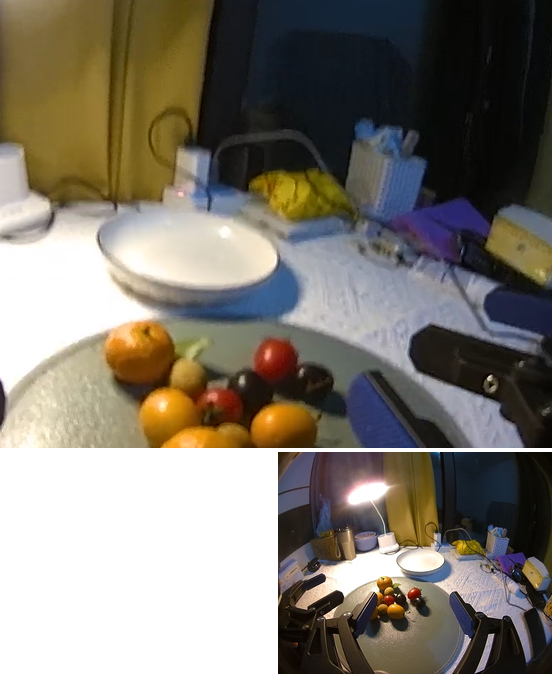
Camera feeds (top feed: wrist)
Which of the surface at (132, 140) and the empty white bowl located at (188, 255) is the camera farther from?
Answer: The surface at (132, 140).
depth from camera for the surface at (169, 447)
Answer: Approx. 15 cm.
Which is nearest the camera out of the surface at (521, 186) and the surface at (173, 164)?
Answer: The surface at (173, 164).
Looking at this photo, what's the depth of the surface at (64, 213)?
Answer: Approx. 47 cm.
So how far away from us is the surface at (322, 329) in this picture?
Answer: Approx. 36 cm.
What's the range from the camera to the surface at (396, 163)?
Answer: Approx. 62 cm.
